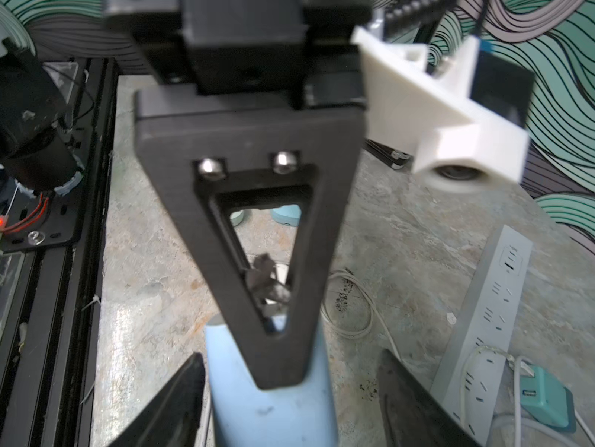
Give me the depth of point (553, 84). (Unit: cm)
47 cm.
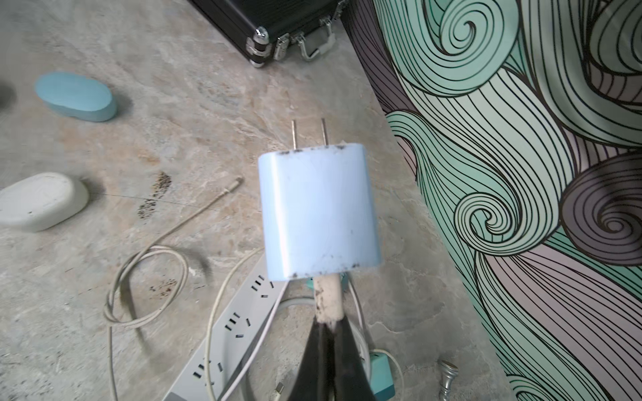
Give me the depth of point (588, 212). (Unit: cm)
31 cm.
